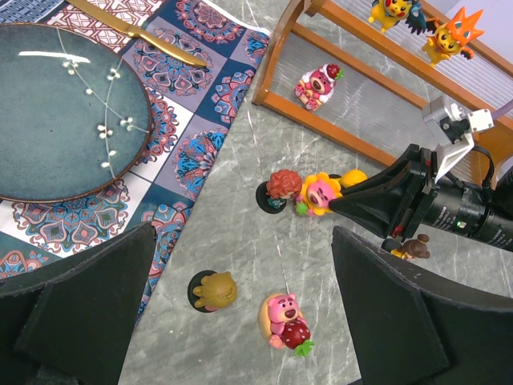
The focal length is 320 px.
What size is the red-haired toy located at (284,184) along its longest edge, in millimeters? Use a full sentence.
The length of the red-haired toy located at (284,184) is about 69 mm.
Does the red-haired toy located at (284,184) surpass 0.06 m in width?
Nope.
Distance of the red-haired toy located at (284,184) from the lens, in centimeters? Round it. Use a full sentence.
The distance between the lens and the red-haired toy located at (284,184) is 39 cm.
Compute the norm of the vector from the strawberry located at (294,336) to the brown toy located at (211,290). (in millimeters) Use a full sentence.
The distance separating the strawberry located at (294,336) and the brown toy located at (211,290) is roughly 104 mm.
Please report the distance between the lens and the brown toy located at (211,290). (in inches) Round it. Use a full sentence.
The brown toy located at (211,290) is at a depth of 12 in.
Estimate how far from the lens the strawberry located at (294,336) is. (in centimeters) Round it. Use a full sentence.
The strawberry located at (294,336) lies at roughly 33 cm from the camera.
